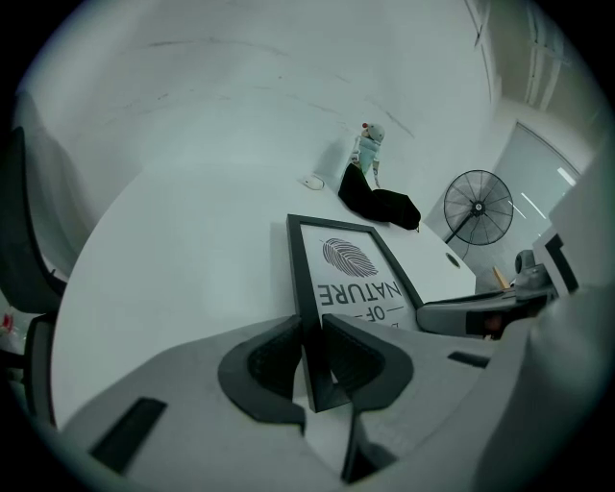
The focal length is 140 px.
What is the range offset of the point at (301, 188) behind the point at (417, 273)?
102 mm.
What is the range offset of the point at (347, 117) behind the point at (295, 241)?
215 mm.
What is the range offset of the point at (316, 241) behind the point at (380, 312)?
44 mm.
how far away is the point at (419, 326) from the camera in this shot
135 mm.
